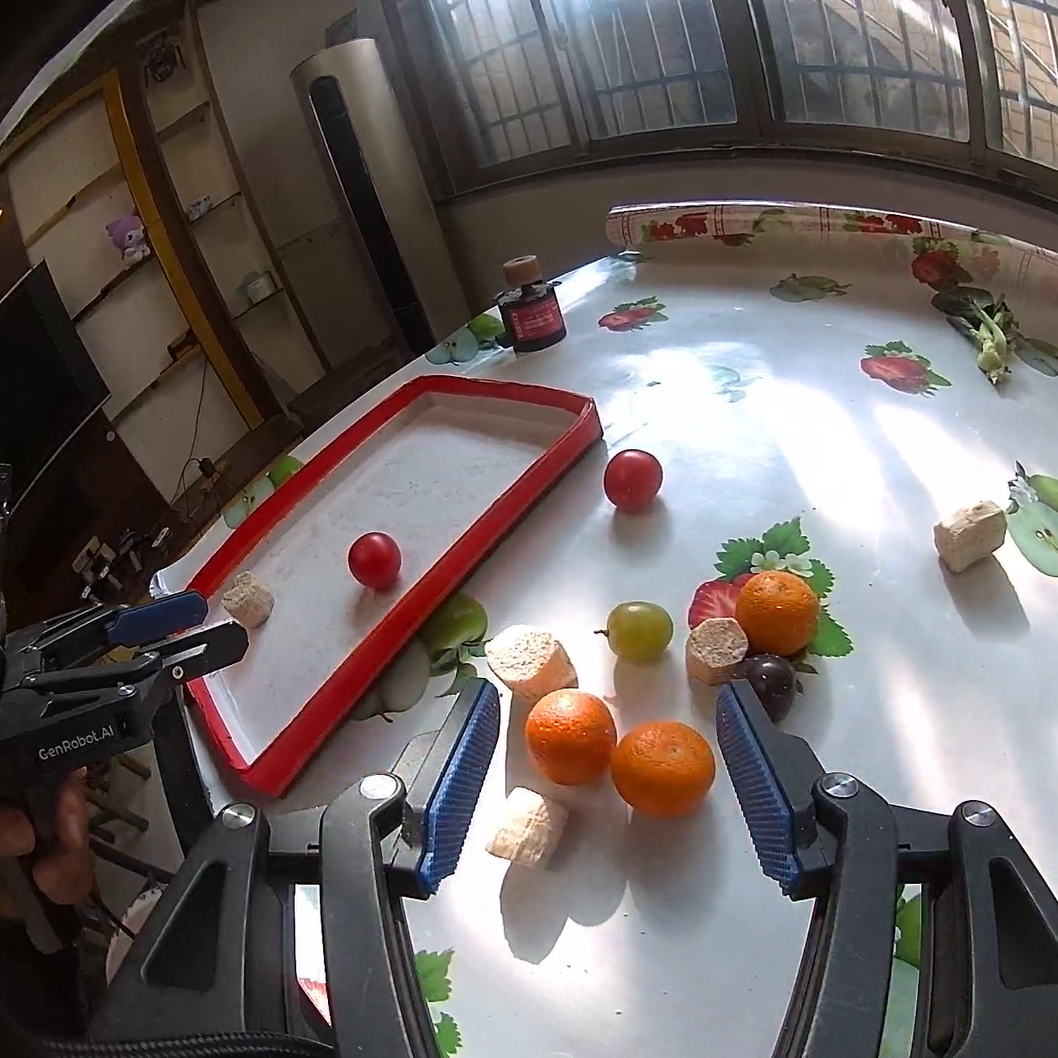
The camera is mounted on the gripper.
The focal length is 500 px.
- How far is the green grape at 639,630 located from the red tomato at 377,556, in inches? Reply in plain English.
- In the real scene, the green grape at 639,630 and the red tomato at 377,556 are separated by 6.2 in, point to point.
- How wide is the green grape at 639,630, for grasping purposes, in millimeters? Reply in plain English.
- The physical width of the green grape at 639,630 comes out to 27 mm.
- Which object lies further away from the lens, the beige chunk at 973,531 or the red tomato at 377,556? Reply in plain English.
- Of the beige chunk at 973,531 and the red tomato at 377,556, the one sitting further away is the red tomato.
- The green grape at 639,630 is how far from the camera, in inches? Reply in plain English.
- The estimated depth of the green grape at 639,630 from the camera is 8.0 in.
